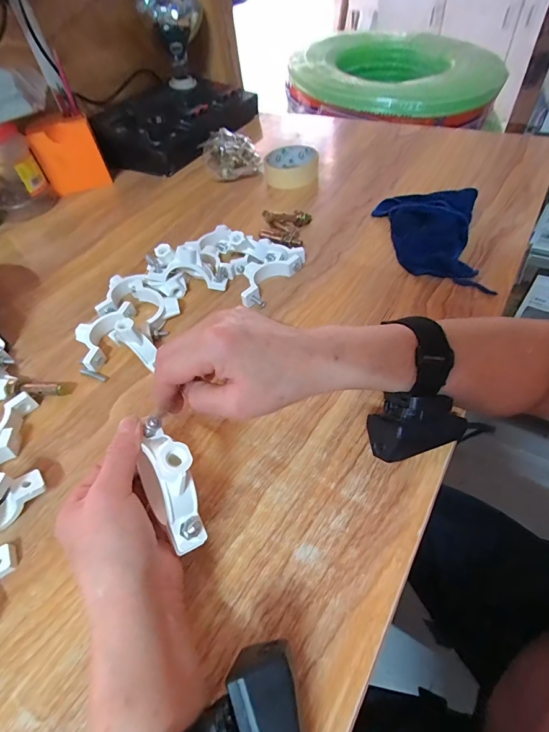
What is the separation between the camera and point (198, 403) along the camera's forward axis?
22.3cm

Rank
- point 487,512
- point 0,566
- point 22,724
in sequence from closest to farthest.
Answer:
point 22,724 → point 0,566 → point 487,512

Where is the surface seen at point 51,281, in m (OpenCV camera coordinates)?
(-0.294, -0.112, 0.479)

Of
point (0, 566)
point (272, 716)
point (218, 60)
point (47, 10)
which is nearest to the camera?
point (272, 716)

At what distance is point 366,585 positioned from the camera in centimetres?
23.2

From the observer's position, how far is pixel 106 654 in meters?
0.162

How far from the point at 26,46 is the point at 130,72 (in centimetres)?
21.3

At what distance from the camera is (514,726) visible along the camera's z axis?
0.992ft

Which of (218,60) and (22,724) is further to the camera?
(218,60)

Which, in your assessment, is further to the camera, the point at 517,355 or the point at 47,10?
the point at 47,10

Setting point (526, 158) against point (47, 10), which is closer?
point (526, 158)

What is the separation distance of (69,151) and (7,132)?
84mm

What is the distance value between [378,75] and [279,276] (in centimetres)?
107.6

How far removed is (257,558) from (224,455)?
8.2cm

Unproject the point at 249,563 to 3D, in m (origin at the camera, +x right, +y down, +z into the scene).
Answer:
(-0.017, 0.134, 0.245)

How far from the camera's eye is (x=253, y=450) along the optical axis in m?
0.297

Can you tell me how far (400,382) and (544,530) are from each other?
1.128m

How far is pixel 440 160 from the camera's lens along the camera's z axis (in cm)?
60.2

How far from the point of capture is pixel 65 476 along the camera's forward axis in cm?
30.0

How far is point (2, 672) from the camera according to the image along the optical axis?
0.723ft

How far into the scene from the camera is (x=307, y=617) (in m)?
0.224

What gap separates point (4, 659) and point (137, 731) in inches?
5.31

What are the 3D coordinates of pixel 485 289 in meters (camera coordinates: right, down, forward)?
(0.224, -0.081, 0.384)
